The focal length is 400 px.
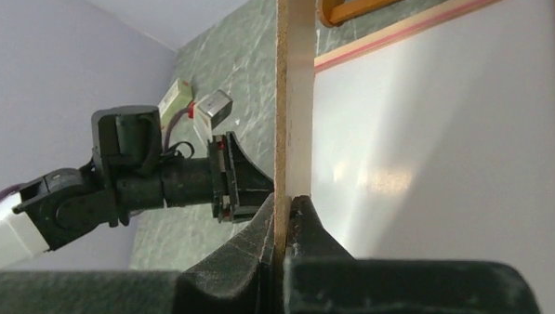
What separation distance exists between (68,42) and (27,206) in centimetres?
59.0

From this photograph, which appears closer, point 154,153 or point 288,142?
point 288,142

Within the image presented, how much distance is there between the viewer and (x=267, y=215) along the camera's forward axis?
118 millimetres

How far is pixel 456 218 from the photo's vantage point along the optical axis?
358 millimetres

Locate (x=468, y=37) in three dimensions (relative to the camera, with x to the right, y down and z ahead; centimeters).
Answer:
(19.7, -12.4, 40.1)

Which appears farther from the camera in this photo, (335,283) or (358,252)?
(358,252)

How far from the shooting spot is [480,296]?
3.1 centimetres

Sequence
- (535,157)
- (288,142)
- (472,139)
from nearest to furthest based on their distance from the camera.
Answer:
(288,142)
(535,157)
(472,139)

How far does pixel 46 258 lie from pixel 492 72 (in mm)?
817

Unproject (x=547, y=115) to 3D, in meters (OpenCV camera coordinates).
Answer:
(0.227, -0.035, 0.322)

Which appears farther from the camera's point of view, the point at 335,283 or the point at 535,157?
the point at 535,157

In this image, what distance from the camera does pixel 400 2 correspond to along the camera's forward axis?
0.488 metres

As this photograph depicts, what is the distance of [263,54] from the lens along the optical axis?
0.702 meters

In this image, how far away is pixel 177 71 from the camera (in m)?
0.984

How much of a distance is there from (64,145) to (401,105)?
2.296ft

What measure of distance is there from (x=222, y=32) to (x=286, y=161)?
795 millimetres

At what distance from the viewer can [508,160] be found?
1.106 ft

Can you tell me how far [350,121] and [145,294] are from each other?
478mm

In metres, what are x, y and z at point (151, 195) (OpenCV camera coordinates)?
(-0.138, 0.042, 0.458)

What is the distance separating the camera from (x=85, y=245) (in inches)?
33.09

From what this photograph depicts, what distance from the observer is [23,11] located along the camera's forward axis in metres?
0.837

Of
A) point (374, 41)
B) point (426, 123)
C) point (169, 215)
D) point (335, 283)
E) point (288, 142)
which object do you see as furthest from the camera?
point (169, 215)

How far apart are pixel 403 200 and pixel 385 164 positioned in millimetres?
47
